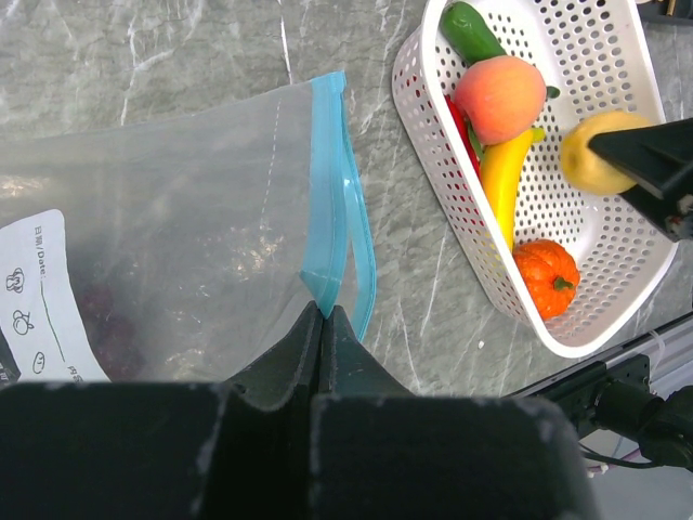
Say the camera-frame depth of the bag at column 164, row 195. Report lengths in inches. 11.9 inches
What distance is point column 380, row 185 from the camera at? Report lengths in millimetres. 379 millimetres
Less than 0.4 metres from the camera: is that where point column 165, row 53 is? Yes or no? Yes
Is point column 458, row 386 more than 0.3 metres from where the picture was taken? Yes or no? Yes
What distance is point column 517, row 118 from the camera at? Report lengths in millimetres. 343 millimetres
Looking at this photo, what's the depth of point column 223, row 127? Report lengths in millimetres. 315 millimetres
